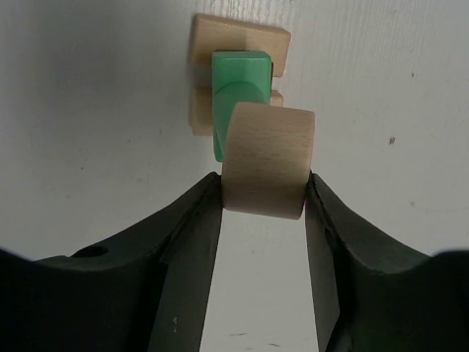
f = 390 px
Please work out how wide the pale rounded block at (270, 138) is. Measure in centimetres. -> about 3 cm
Which one is closer to the lens, the pale tan block at (214, 33) or the mint green block at (241, 72), in this image? -> the mint green block
distance the pale tan block at (214, 33) and the pale rounded block at (270, 138)
Measure in centimetres. -> about 12 cm
What's the distance from my viewpoint to the pale rounded block at (270, 138) in centimetres? -> about 13 cm
